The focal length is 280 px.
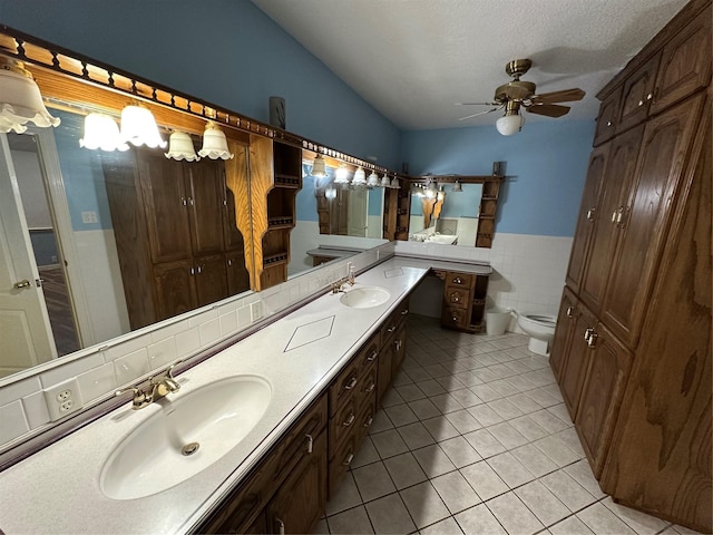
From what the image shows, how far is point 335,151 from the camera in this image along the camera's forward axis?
1843mm

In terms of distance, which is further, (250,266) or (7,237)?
(250,266)

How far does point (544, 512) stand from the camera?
147 centimetres

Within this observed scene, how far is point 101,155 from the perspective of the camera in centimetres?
92

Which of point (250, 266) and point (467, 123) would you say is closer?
point (250, 266)

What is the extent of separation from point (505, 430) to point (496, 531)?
0.73 metres

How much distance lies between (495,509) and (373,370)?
925mm

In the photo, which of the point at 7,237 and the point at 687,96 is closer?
the point at 7,237

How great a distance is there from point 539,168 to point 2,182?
12.6 ft

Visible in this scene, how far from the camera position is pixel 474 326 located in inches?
133

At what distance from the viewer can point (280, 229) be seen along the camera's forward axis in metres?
1.56

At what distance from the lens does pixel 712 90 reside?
1052 mm

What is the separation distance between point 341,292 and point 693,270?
1.87 m

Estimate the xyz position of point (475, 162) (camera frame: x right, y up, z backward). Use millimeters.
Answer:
(1405, 1247, -3318)

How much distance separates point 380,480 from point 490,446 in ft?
2.61

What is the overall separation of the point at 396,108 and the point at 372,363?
244cm

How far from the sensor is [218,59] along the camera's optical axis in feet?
4.10

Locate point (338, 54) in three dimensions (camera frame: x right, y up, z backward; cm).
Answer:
(-12, 137, -180)

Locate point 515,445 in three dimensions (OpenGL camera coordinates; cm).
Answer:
(106, -119, -187)

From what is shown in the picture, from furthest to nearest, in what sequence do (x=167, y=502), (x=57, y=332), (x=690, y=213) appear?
(x=690, y=213) → (x=57, y=332) → (x=167, y=502)

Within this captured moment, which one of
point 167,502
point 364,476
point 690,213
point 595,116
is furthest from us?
point 595,116

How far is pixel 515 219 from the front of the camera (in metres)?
3.26

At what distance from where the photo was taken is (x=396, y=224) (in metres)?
3.61
